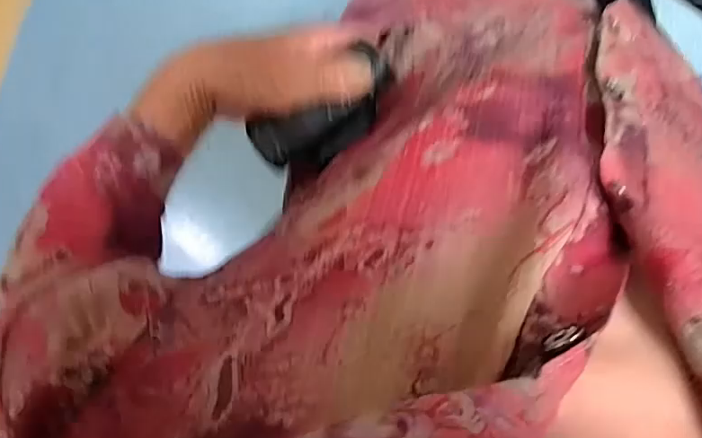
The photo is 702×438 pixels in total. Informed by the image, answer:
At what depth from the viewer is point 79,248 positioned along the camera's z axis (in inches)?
12.26

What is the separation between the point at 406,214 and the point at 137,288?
0.132 m

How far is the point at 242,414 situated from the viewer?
0.174 meters

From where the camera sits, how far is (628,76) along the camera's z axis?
279 mm

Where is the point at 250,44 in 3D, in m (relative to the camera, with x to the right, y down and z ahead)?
(-0.061, -0.098, 0.307)

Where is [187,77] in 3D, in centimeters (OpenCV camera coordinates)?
(-10.0, -7.9, 31.3)

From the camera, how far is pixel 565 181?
20.1 cm

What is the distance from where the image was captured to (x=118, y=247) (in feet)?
1.070

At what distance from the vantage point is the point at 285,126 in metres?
0.337

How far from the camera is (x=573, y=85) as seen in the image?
26.4 cm

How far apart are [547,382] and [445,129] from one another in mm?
147

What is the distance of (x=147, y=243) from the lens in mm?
338

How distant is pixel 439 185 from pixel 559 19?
0.184 m

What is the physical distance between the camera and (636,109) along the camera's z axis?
0.832ft

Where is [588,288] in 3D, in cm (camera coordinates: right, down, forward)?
(7.9, 2.6, 17.5)
